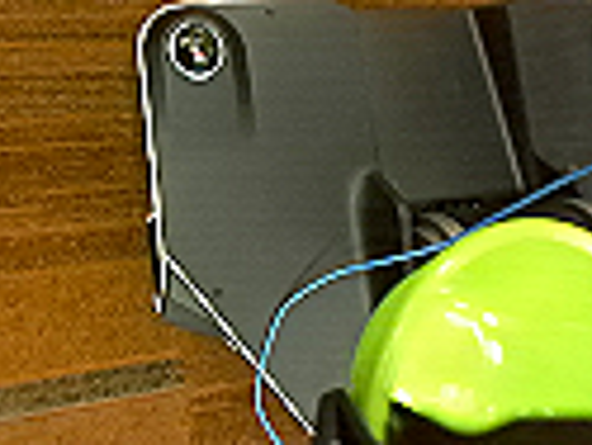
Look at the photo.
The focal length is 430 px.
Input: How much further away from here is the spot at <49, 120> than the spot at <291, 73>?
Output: Around 20.4 centimetres deeper.
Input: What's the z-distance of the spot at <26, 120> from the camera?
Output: 63.4 centimetres.
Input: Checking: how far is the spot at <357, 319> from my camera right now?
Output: Somewhere near 41.3 centimetres.
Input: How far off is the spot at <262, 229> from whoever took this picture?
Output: Its depth is about 41.3 centimetres.
